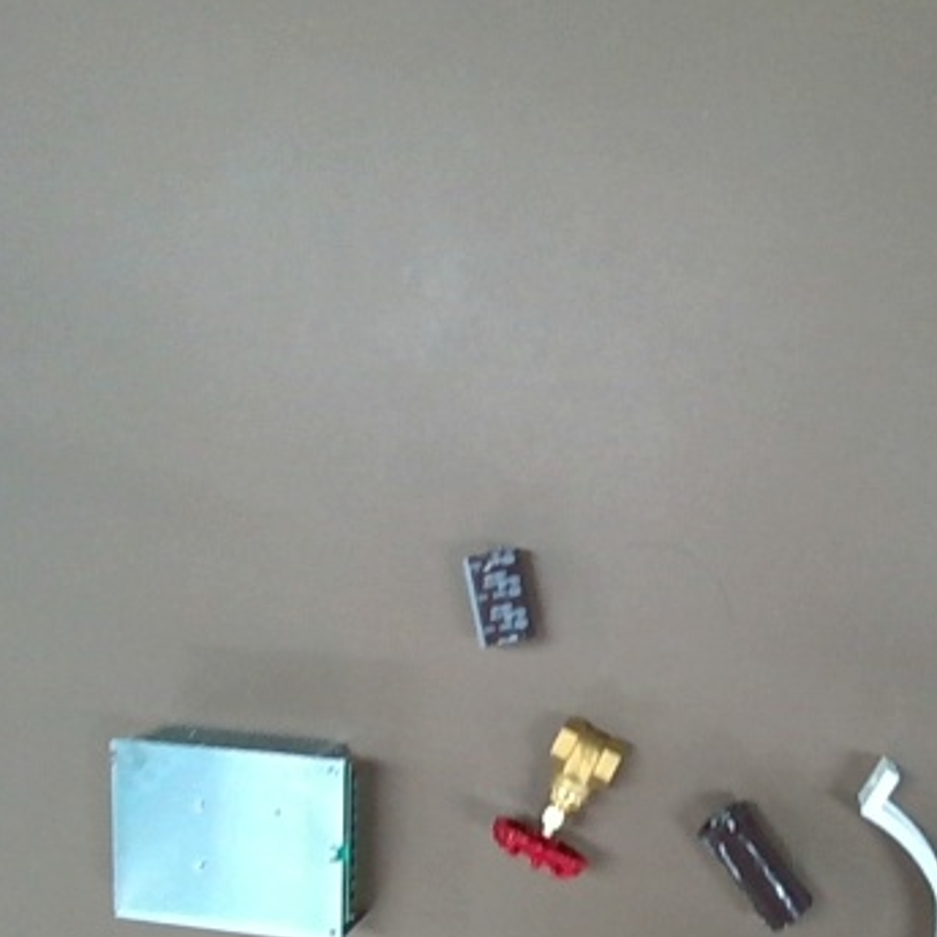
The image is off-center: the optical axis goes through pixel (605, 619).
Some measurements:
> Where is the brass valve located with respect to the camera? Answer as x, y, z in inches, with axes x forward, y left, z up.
20.9, 0.8, -3.6
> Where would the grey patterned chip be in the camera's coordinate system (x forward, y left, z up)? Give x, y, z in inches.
20.8, 2.0, 0.4
